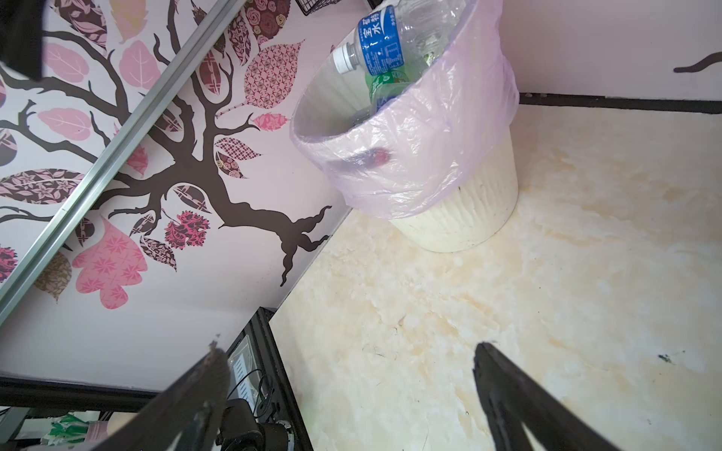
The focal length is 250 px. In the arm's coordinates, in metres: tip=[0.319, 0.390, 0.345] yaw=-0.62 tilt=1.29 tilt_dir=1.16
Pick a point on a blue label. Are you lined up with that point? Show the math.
Blue label: at (377, 38)
Where the gripper would land if it went straight down: (516, 430)
Offset right in the picture: about 0.039 m (measured parallel to the ground, though from here the point appears left of the landing spot)
Offset up in the picture: about 0.361 m
Picture right, in the arm's axes = (cos(yaw), sin(yaw)) = (cos(-0.62), sin(-0.62)) = (0.814, -0.581)
Picture up, in the arm's axes = (-sin(yaw), cos(yaw)) = (0.581, 0.814)
Move = offset right * picture right + offset up * picture up = 0.039 * (0.814, -0.581) + 0.361 * (0.581, 0.814) = (0.241, 0.271) m
Goal = tip + move = (0.319, 0.390) + (0.241, 0.271) = (0.560, 0.661) m
Length of the move = sqrt(0.241^2 + 0.271^2) = 0.363 m
Lined up (within 0.02 m)? 0.363 >= 0.02, so no
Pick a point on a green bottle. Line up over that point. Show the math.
Green bottle: at (383, 80)
Where the gripper would land if it went straight down: (516, 430)
Offset right in the picture: about 0.022 m (measured parallel to the ground, though from here the point appears left of the landing spot)
Offset up in the picture: about 0.353 m
Picture right, in the arm's axes = (cos(yaw), sin(yaw)) = (cos(-0.62), sin(-0.62)) = (0.814, -0.581)
Picture up, in the arm's axes = (-sin(yaw), cos(yaw)) = (0.581, 0.814)
Move = offset right * picture right + offset up * picture up = 0.022 * (0.814, -0.581) + 0.353 * (0.581, 0.814) = (0.223, 0.275) m
Goal = tip + move = (0.319, 0.390) + (0.223, 0.275) = (0.542, 0.665) m
Length of the move = sqrt(0.223^2 + 0.275^2) = 0.354 m
Lined up before moving (within 0.02 m)? 0.354 >= 0.02, so no
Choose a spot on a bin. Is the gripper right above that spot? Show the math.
Bin: at (468, 218)
Where the gripper would land if it went straight down: (516, 430)
Offset right in the picture: about 0.046 m (measured parallel to the ground, though from here the point appears left of the landing spot)
Offset up in the picture: about 0.211 m
Picture right, in the arm's axes = (cos(yaw), sin(yaw)) = (cos(-0.62), sin(-0.62)) = (0.814, -0.581)
Picture up, in the arm's axes = (-sin(yaw), cos(yaw)) = (0.581, 0.814)
Move = offset right * picture right + offset up * picture up = 0.046 * (0.814, -0.581) + 0.211 * (0.581, 0.814) = (0.160, 0.145) m
Goal = tip + move = (0.319, 0.390) + (0.160, 0.145) = (0.479, 0.535) m
Length of the move = sqrt(0.160^2 + 0.145^2) = 0.216 m
Lined up (within 0.02 m)? 0.216 >= 0.02, so no
